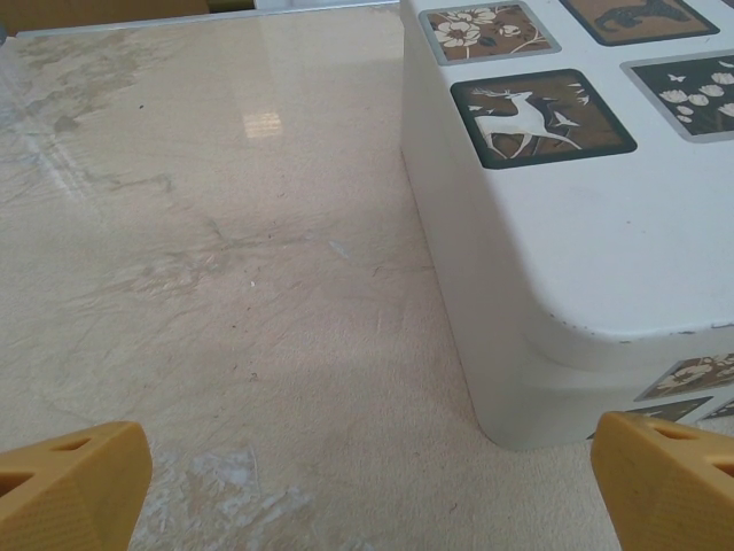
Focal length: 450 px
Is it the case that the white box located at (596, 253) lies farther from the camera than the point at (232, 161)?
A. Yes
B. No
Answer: B
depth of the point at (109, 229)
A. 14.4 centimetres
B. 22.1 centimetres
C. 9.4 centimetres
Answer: B
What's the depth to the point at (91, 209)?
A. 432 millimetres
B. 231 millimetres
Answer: B
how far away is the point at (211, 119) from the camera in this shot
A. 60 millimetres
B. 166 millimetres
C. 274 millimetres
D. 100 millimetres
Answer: C
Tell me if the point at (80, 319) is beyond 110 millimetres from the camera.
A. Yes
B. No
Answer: A
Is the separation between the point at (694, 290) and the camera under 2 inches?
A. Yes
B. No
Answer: B
